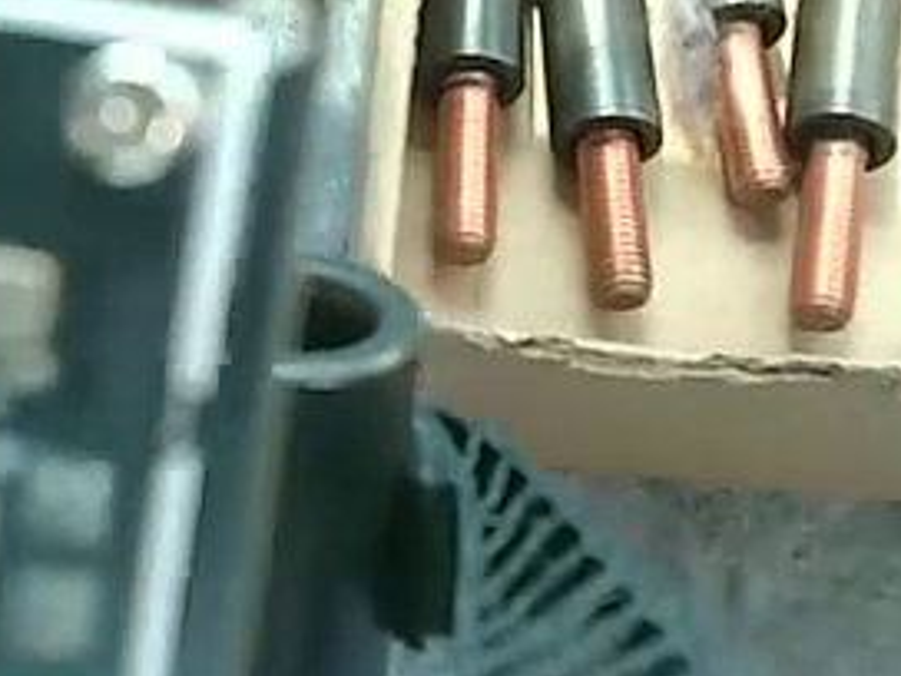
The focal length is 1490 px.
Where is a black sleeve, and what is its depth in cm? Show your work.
Position in the image: (326, 535)
Edge pixels: (279, 507), (444, 523)
Span in the image = sqrt((444 - 279)^2 + (523 - 507)^2) = 166 px
Physical span ≈ 1.3 cm
Depth = focal length * physical span / span in the image = 1490 * 1.3 / 166 = 11.7 cm
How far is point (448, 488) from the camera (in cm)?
11.1
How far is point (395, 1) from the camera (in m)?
0.197
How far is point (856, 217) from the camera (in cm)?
23.4
